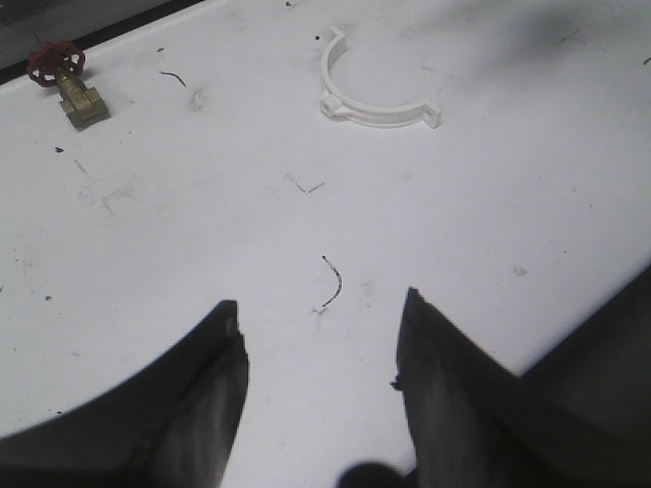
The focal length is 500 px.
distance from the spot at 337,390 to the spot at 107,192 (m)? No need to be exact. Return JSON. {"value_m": 0.25}
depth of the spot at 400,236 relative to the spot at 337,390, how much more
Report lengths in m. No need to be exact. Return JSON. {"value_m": 0.06}
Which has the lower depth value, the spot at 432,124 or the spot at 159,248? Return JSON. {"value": "spot at 159,248"}
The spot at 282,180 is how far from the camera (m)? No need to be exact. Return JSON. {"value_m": 0.42}
